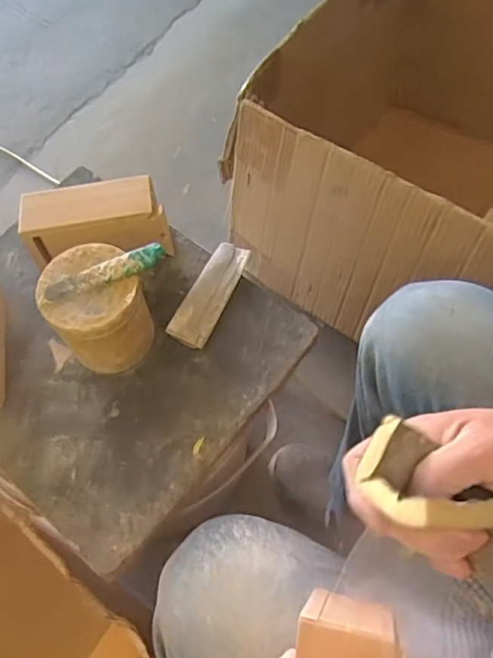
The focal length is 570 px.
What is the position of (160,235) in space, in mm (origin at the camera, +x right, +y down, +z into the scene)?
(-82, -89, 535)

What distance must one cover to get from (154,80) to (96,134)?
16.9 centimetres

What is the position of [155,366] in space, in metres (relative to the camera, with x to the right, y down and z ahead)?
(-0.084, 0.033, 0.523)

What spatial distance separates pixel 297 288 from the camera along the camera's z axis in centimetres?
80.1

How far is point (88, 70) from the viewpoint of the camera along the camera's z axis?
127.5 centimetres

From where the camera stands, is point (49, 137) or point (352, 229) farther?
point (49, 137)

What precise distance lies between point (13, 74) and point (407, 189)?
3.510ft

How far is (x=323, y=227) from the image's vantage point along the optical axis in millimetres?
714

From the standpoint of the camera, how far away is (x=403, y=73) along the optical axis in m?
0.938

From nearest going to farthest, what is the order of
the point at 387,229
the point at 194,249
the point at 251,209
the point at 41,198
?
the point at 41,198 → the point at 194,249 → the point at 387,229 → the point at 251,209

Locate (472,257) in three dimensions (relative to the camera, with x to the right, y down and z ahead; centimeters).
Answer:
(23.5, -7.6, 61.2)

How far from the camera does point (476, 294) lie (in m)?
0.476

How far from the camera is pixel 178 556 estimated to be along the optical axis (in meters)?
0.424

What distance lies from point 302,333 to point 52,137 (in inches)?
34.72

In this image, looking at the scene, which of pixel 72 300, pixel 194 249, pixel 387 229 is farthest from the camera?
pixel 387 229

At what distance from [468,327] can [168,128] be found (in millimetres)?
891

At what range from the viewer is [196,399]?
19.95 inches

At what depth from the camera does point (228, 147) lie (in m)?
0.801

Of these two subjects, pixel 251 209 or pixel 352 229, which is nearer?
pixel 352 229

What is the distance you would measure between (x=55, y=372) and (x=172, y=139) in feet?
2.532

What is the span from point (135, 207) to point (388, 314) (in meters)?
0.240

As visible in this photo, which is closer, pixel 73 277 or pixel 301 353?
pixel 73 277

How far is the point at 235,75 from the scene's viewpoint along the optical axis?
1184 millimetres
